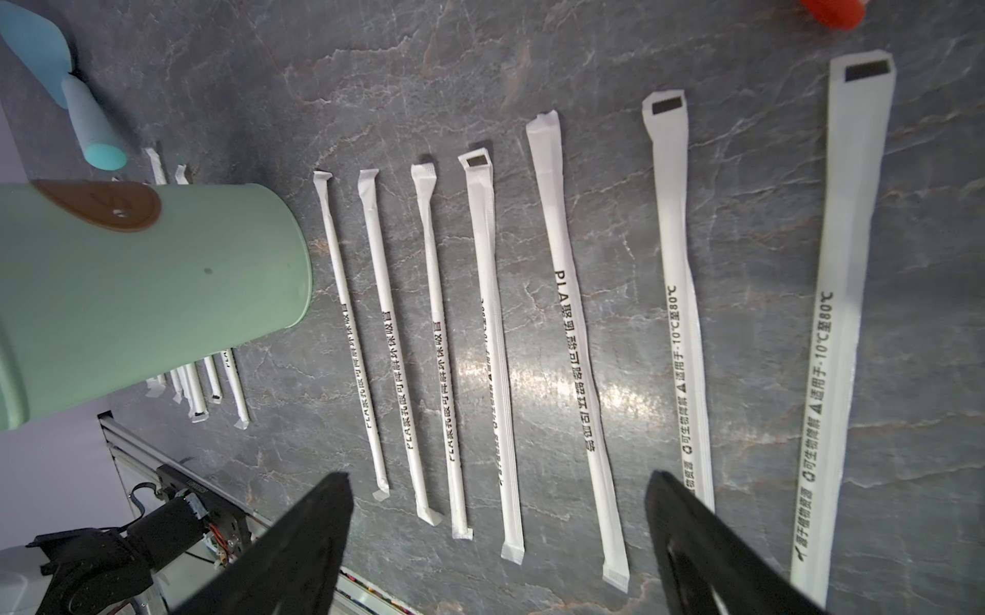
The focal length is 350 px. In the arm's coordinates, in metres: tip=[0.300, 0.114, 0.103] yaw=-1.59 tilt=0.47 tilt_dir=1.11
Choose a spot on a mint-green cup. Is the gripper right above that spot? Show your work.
Mint-green cup: at (118, 306)
Where the gripper would land: (570, 365)
Gap right in the picture ≈ -0.197 m
Gap up in the picture ≈ 0.026 m
Picture right, in the arm's axes = (cos(yaw), sin(yaw)) = (cos(-1.59), sin(-1.59)) = (-0.019, -1.000)
Picture up, in the arm's axes = (-sin(yaw), cos(yaw)) = (1.000, -0.019)
Move = gap right × picture right + gap up × picture up = -0.197 × (-0.019, -1.000) + 0.026 × (1.000, -0.019) = (0.030, 0.197) m
Goal = tip + move = (0.300, 0.114) + (0.030, 0.197) = (0.330, 0.311) m
Length of the move = √(0.030² + 0.197²) = 0.199 m
Lined up (within 0.02 m)? 0.199 ≥ 0.02, so no
